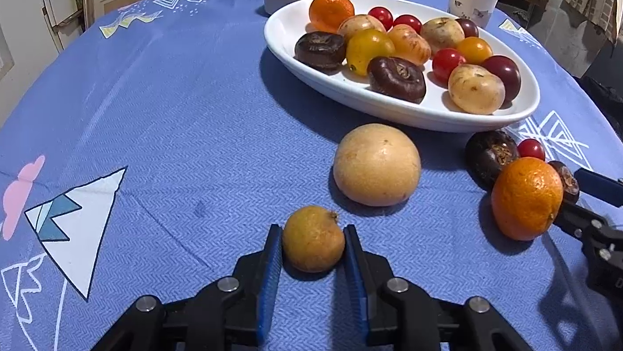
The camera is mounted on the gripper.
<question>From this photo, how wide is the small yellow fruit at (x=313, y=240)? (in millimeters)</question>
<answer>Measured across, the small yellow fruit at (x=313, y=240) comes to 26 millimeters.</answer>
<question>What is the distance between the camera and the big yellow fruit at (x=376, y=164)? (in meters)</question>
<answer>The distance between the lens and the big yellow fruit at (x=376, y=164) is 0.121 meters.</answer>
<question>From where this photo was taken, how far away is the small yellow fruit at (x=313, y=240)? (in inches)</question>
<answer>The small yellow fruit at (x=313, y=240) lies at roughly 4.2 inches from the camera.</answer>
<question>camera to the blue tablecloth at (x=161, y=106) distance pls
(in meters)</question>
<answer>In this image, the depth of the blue tablecloth at (x=161, y=106) is roughly 0.193 meters.</answer>
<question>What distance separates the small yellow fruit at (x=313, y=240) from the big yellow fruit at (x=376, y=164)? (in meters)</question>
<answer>Measured in 3D, the distance from the small yellow fruit at (x=313, y=240) to the big yellow fruit at (x=376, y=164) is 0.044 meters.</answer>
